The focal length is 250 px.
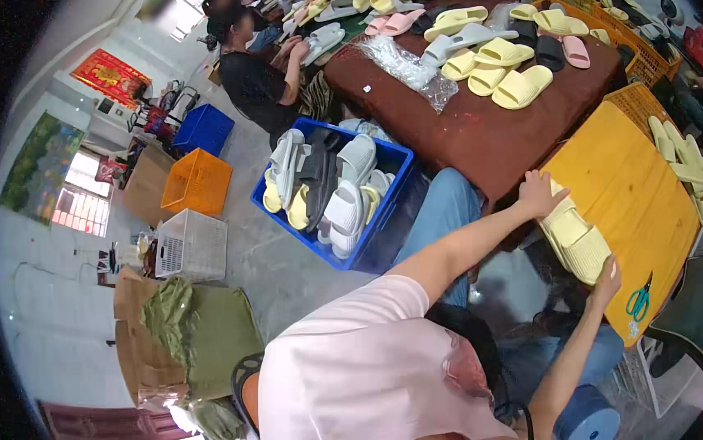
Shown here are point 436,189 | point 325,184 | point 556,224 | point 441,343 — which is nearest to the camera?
point 441,343

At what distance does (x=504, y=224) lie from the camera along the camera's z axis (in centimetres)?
42.3

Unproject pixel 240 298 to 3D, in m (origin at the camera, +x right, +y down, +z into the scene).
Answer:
(-0.743, 0.503, 1.499)

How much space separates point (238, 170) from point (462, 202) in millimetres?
2094

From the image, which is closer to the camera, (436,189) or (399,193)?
(436,189)

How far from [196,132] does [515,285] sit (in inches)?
115.96

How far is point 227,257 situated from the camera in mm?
1812

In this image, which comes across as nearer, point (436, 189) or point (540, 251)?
point (436, 189)

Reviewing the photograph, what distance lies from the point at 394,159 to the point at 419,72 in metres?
0.43

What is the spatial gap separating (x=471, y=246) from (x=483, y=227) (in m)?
0.06

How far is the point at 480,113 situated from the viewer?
60.5 cm

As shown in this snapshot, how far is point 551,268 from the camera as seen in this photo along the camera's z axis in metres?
0.79

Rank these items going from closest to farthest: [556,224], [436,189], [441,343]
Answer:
[441,343] < [556,224] < [436,189]

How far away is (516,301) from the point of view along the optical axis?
0.85 m

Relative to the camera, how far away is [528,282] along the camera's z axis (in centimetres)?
83.8

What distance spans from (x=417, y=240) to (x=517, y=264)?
588 mm

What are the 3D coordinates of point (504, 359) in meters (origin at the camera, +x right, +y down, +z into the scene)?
(0.348, 0.326, 0.441)

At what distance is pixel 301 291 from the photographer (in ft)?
4.50

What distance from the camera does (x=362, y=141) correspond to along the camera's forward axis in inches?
34.81

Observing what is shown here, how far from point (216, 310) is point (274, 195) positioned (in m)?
0.77

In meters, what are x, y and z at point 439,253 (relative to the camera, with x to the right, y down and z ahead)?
(0.138, 0.053, 0.375)

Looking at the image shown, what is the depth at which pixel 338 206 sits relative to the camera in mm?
793
